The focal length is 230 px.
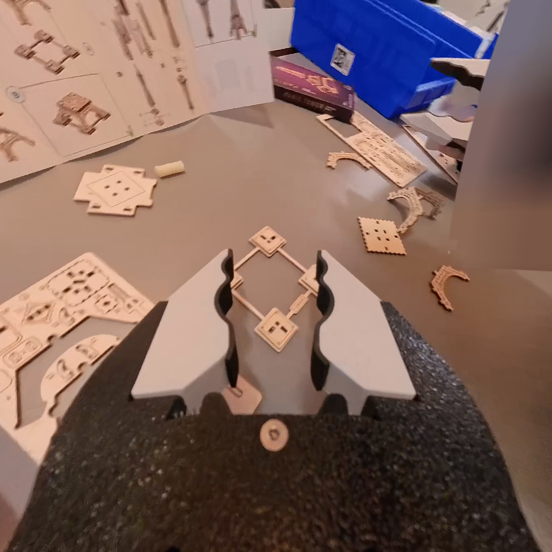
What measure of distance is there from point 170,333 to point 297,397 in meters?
0.116

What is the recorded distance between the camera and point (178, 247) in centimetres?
19.4

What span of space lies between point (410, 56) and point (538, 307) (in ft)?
1.219

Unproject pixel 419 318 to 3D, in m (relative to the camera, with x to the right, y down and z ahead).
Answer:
(0.134, 0.040, 0.216)

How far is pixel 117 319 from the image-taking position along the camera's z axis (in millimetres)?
155

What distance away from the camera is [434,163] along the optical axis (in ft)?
1.198

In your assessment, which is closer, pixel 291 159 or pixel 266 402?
pixel 266 402

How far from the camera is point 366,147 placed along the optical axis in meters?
0.337

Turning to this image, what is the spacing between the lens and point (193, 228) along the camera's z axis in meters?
0.207

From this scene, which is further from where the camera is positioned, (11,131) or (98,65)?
(98,65)

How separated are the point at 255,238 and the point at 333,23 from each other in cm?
43.6

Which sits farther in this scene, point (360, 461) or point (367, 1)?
point (367, 1)

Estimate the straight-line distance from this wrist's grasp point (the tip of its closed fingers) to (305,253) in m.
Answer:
0.075

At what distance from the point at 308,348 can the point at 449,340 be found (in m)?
0.137

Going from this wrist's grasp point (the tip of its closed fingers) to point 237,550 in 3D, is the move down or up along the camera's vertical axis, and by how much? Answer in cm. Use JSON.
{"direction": "down", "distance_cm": 5.8}

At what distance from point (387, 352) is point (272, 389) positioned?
4.27 inches

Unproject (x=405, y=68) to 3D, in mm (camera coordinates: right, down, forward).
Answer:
(192, -308, 344)

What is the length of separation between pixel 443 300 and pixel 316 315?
0.443ft

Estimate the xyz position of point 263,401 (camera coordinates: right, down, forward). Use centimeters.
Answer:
(-0.8, 8.4, 15.4)

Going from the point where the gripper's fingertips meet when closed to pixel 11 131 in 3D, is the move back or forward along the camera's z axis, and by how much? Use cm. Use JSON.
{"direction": "forward", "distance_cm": 2.6}

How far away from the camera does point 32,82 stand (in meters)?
0.181

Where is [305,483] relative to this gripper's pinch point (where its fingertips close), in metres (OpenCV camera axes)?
(0.005, 0.053, -0.109)

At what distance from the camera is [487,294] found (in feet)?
0.823

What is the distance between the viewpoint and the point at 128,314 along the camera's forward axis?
0.519ft

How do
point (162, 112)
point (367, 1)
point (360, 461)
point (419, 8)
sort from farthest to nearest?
point (419, 8) → point (367, 1) → point (162, 112) → point (360, 461)

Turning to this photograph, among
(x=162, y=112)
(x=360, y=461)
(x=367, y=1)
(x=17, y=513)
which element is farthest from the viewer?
(x=367, y=1)

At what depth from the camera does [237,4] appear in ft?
0.749
